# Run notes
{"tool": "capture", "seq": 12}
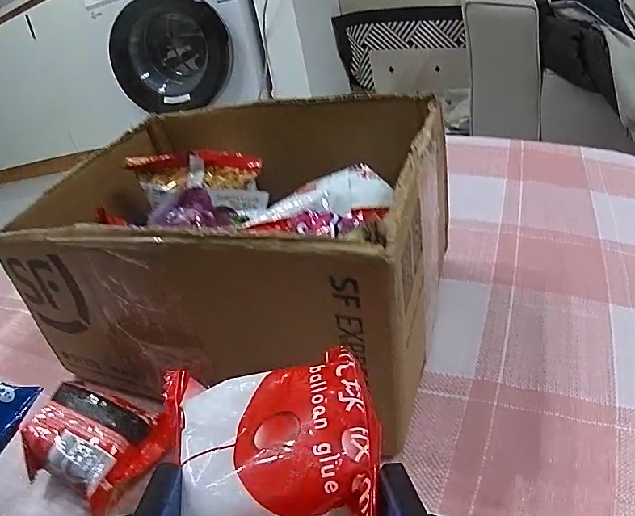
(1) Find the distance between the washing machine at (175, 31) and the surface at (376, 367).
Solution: 71.2 inches
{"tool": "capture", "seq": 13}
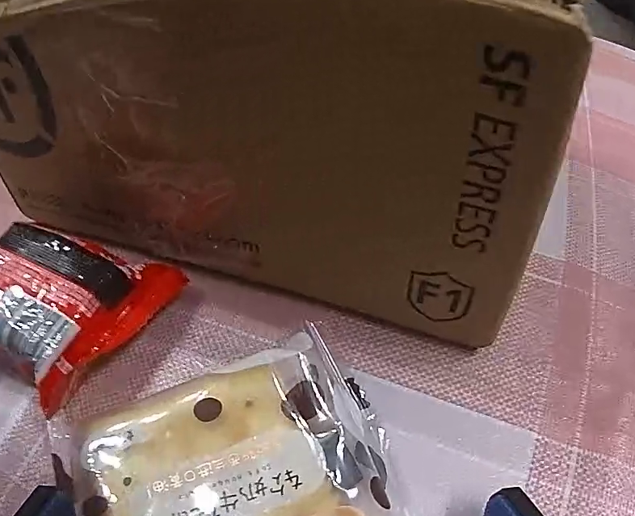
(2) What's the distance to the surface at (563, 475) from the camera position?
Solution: 4.8 inches
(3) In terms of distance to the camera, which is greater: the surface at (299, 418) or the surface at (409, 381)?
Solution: the surface at (409, 381)
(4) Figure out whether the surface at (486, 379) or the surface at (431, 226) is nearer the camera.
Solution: the surface at (431, 226)
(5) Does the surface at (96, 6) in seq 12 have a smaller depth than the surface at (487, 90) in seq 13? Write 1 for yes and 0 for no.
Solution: 0
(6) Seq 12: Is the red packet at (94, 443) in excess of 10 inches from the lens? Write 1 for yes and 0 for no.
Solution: 0
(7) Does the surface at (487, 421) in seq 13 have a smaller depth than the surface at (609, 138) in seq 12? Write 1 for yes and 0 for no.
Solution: 1
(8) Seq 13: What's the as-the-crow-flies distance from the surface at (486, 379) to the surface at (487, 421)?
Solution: 0.6 inches
